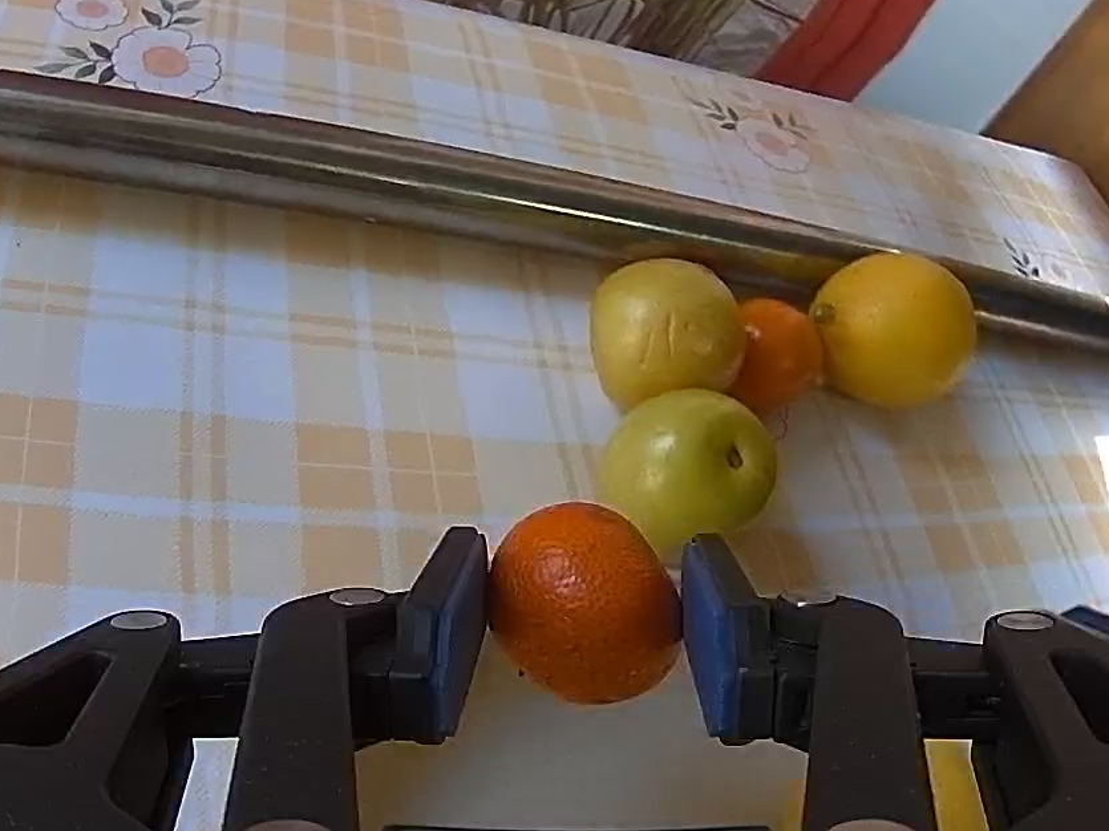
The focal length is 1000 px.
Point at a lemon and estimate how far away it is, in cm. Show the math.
Position in the image: (895, 315)
Edges: (876, 253), (916, 405)
Apparent size = √((916 − 876)² + (405 − 253)²) = 157 px
True size ≈ 5.5 cm
Depth = focal length × true size / apparent size = 1000 × 5.5 / 157 = 35.0 cm
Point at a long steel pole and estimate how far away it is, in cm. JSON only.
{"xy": [231, 159], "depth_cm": 26.7}
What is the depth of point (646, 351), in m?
0.27
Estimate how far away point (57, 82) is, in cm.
24.6
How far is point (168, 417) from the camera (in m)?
0.23
